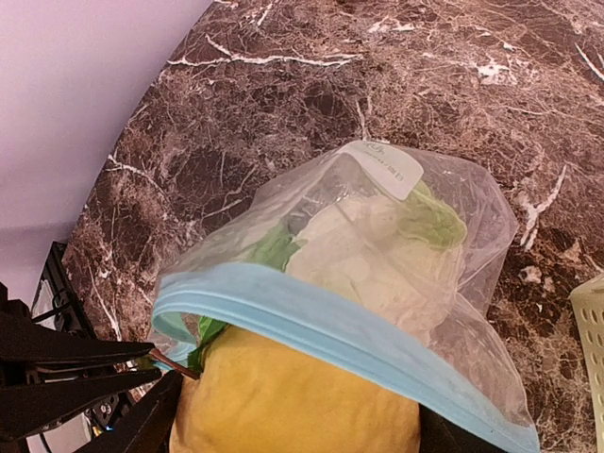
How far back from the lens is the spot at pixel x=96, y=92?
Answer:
It's roughly 37.2 cm from the lens.
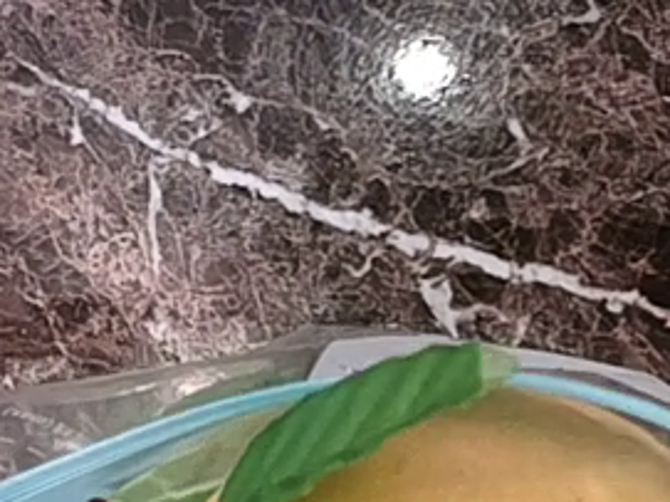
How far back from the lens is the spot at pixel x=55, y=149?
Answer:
It's roughly 31.1 cm from the lens.
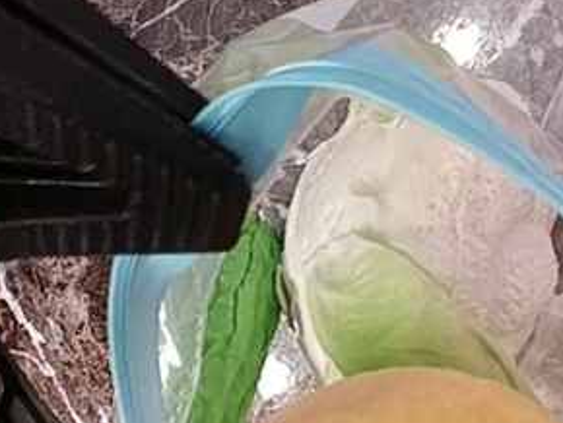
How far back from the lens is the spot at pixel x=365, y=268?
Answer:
It's roughly 15.7 cm from the lens.
